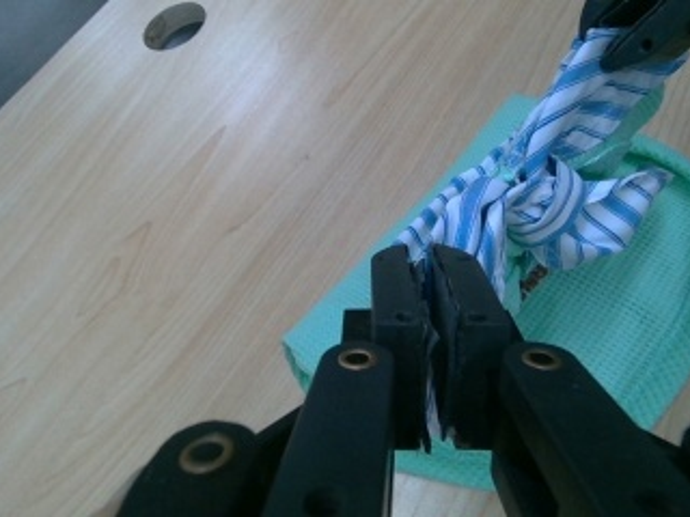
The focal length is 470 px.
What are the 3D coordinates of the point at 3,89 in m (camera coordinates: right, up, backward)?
(-0.938, 0.466, -1.334)

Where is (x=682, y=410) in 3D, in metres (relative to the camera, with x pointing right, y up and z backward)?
(0.122, -0.055, -0.161)

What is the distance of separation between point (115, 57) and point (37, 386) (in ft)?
0.768

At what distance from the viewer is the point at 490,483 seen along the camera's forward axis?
0.537 feet

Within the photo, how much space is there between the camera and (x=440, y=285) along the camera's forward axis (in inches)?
3.49

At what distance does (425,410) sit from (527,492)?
22 mm

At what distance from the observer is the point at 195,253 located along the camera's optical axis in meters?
0.249

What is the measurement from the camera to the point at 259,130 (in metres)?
0.276

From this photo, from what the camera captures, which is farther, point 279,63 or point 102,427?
point 279,63

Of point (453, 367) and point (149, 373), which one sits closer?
point (453, 367)

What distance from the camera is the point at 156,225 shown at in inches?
10.40

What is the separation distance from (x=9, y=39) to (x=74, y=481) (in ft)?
5.519

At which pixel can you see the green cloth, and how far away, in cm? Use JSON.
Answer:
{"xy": [656, 313], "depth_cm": 17.5}

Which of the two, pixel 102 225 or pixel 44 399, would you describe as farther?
pixel 102 225

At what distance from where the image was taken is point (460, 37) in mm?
267

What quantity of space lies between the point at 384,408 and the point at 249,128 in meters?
0.245

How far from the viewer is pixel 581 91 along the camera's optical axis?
0.411ft

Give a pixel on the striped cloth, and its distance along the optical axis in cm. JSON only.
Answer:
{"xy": [550, 203], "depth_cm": 11.7}

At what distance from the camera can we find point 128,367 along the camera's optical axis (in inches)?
9.04
